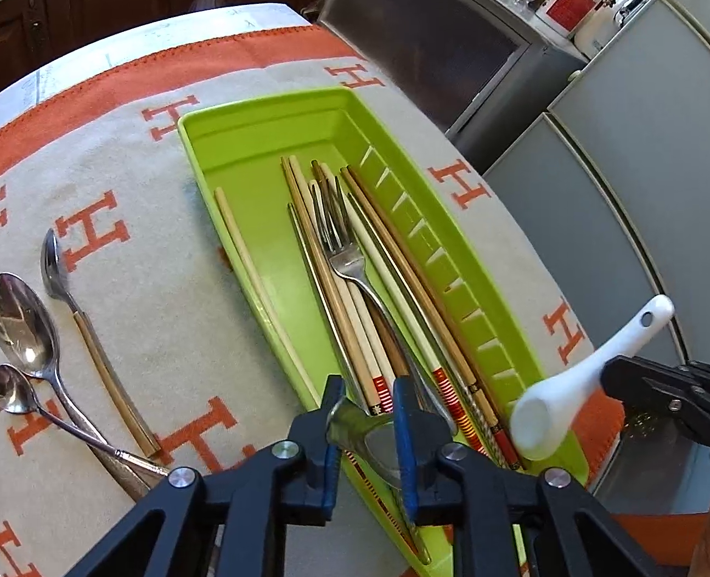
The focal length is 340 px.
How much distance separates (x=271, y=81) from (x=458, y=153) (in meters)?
0.181

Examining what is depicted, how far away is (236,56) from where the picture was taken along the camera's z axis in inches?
9.90

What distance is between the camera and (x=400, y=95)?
0.968ft

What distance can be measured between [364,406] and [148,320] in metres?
0.123

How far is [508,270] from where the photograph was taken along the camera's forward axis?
24.5 centimetres

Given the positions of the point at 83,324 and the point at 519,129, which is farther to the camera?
the point at 519,129

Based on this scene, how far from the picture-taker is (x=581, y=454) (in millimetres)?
147

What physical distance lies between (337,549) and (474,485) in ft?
0.398

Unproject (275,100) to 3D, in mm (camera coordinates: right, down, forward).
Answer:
(-49, -115, 180)

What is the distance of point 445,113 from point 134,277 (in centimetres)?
63.5

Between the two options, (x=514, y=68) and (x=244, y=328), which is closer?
(x=244, y=328)

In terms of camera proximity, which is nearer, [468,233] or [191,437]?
[191,437]

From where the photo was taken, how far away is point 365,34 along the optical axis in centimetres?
65.0

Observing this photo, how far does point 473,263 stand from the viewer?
0.176 meters

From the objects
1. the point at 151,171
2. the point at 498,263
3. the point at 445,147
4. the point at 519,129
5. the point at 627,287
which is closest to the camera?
the point at 151,171

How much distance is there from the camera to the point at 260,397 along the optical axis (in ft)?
0.518

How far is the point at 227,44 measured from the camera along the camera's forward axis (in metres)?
0.256

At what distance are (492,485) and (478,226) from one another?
220 millimetres

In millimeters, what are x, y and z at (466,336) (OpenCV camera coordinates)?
(68, 29, 196)

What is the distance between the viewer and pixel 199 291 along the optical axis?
168mm

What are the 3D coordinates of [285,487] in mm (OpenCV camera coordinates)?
(-17, 47, 70)

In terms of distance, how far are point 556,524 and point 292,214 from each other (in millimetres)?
194

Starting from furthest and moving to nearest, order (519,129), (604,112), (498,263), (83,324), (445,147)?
(519,129)
(604,112)
(445,147)
(498,263)
(83,324)
